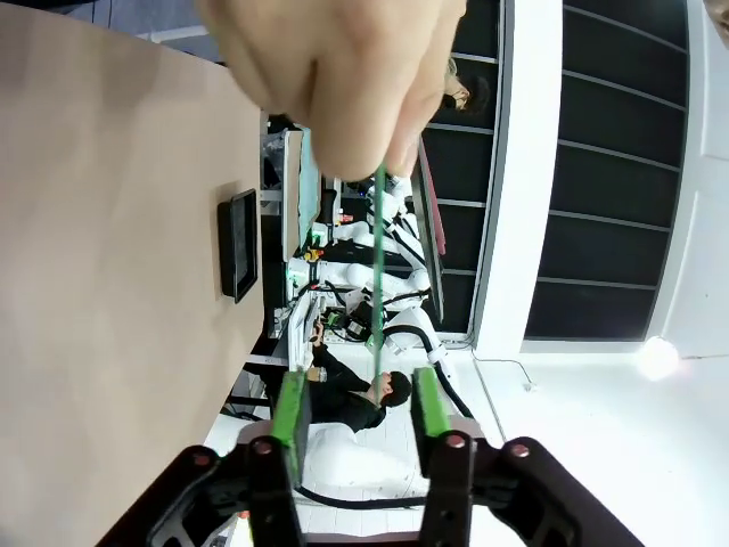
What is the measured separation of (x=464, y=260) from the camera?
5077 millimetres

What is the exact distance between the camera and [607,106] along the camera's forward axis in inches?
163.54

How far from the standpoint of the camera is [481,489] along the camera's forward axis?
0.105 metres

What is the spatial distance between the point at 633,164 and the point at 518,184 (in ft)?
5.872

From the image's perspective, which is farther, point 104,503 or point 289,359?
point 289,359

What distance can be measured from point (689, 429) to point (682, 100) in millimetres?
4245

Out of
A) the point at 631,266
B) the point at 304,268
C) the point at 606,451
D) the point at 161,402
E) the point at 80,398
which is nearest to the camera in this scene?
the point at 80,398

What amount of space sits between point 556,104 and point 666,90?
1.904 m

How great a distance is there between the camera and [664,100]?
4032mm

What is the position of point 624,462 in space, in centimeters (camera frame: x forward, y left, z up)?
(332.7, -265.7, -185.7)

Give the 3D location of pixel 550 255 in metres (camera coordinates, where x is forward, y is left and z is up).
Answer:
(4.935, -2.397, 0.307)

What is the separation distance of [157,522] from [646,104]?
5.919 metres

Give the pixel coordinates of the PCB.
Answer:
(376, 262)

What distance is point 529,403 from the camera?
4.316 m

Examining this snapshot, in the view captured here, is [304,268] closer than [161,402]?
No

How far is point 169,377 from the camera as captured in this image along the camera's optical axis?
49.1 cm

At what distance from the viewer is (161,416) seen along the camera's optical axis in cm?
46.6

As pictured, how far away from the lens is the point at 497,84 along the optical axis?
4.228 meters
